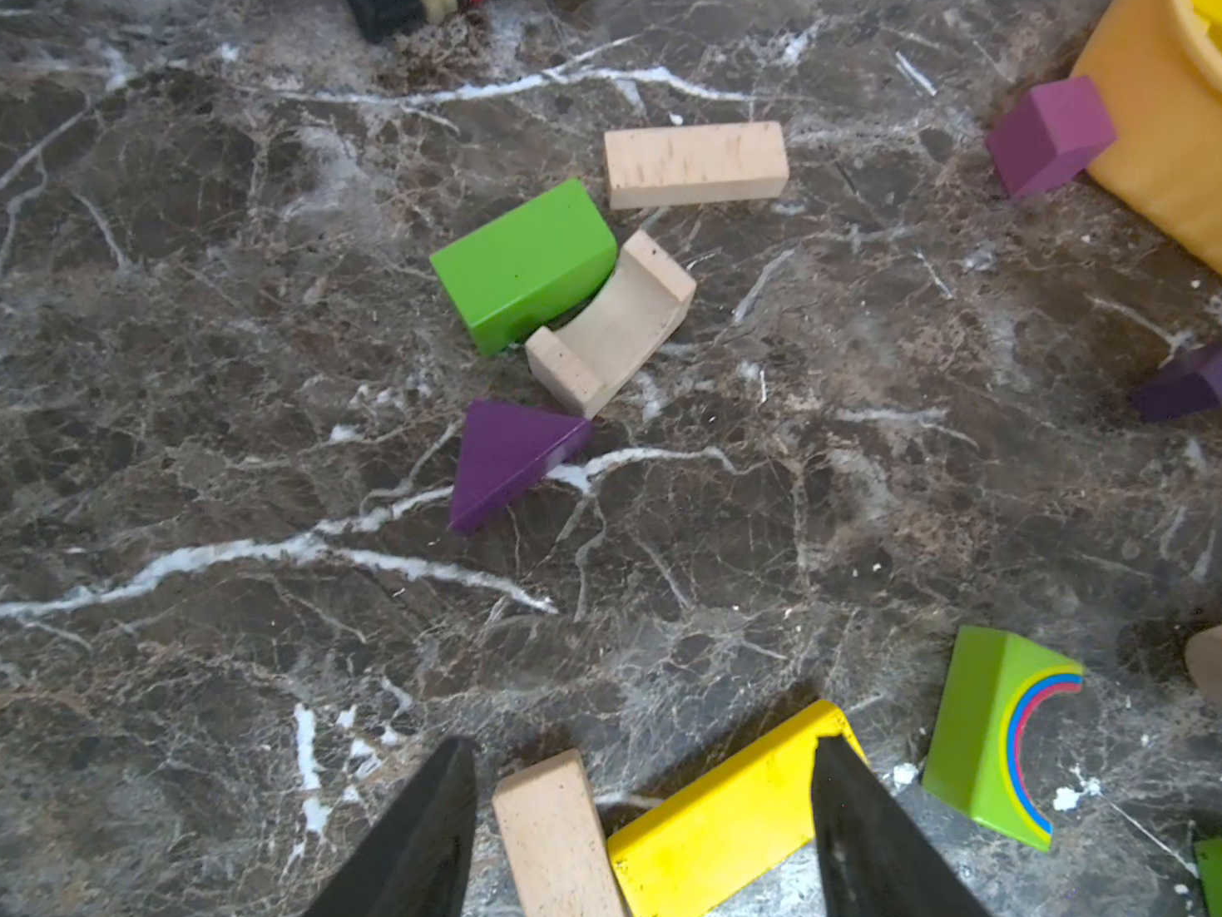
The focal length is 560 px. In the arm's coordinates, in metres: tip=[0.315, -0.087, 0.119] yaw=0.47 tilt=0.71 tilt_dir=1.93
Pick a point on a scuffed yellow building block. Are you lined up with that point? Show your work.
Scuffed yellow building block: at (734, 823)
Going straight down, the gripper lands at: (613, 675)
Gap right in the picture ~ 0.039 m
Gap up in the picture ~ -0.042 m
Picture right, in the arm's axes = (cos(yaw), sin(yaw)) = (cos(0.47), sin(0.47)) = (0.892, 0.453)
Picture up, in the arm's axes = (-sin(yaw), cos(yaw)) = (-0.453, 0.892)
Move = gap right * picture right + gap up * picture up = 0.039 * (0.892, 0.453) + (-0.042) * (-0.453, 0.892) = (0.054, -0.020) m
New position = tip + move = (0.315, -0.087) + (0.054, -0.020) = (0.369, -0.107) m
Length of the move = sqrt(0.054**2 + (-0.020)**2) = 0.058 m
Lined up (within 0.02 m)? 0.058 >= 0.02, so no
